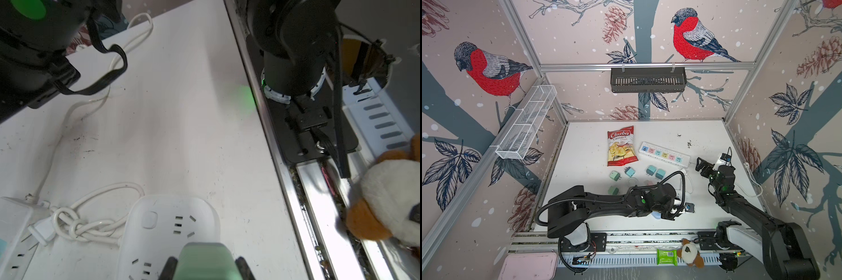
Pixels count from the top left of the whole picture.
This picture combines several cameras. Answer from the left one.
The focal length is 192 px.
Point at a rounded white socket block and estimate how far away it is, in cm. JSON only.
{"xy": [167, 223], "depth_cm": 19.1}
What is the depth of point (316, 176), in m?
0.197
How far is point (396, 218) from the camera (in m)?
0.141
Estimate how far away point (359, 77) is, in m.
0.222
